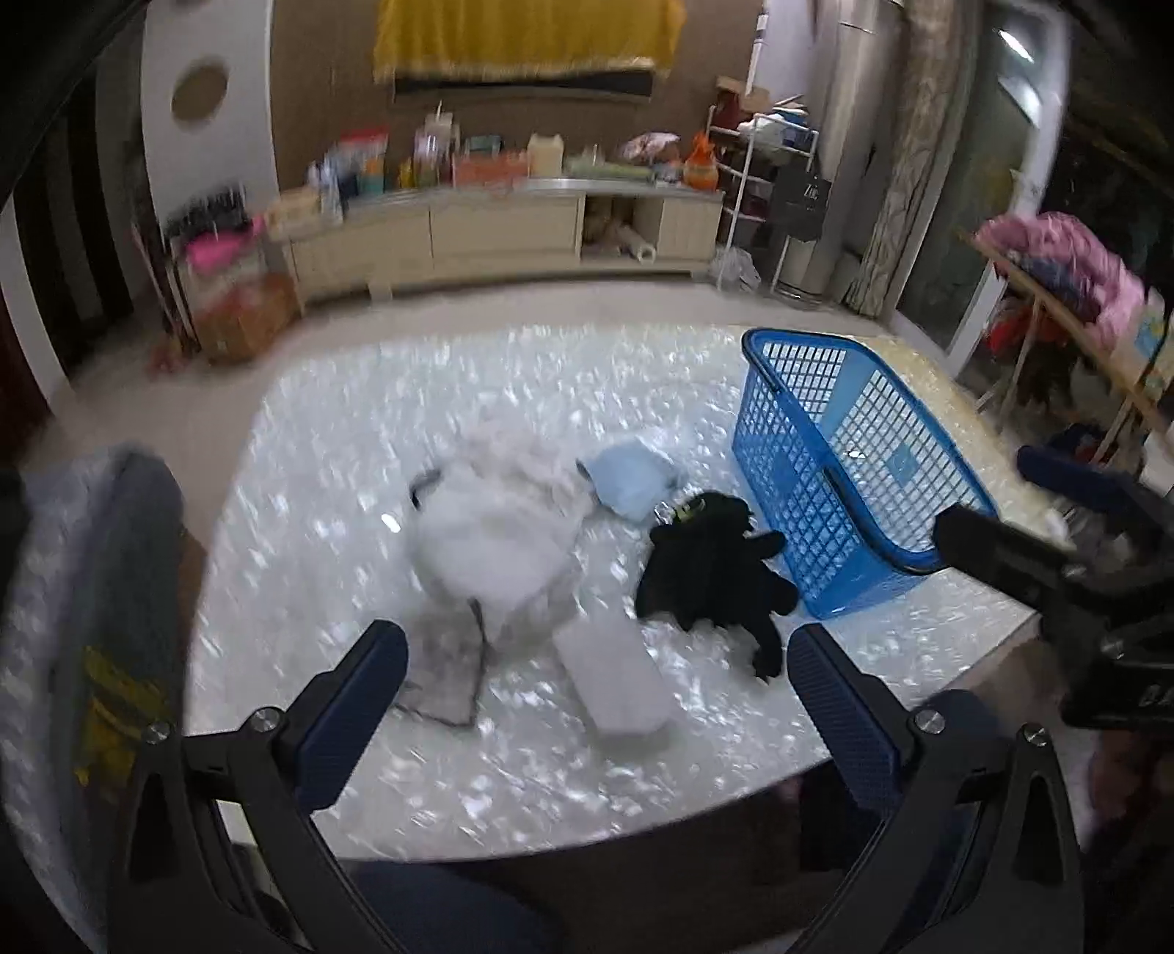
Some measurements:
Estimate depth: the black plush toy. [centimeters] Roughly 32.6 centimetres
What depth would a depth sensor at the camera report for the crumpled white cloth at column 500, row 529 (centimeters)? Roughly 33.9 centimetres
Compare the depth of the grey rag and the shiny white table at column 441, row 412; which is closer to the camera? The grey rag
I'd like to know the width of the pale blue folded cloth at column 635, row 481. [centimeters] Roughly 8.0 centimetres
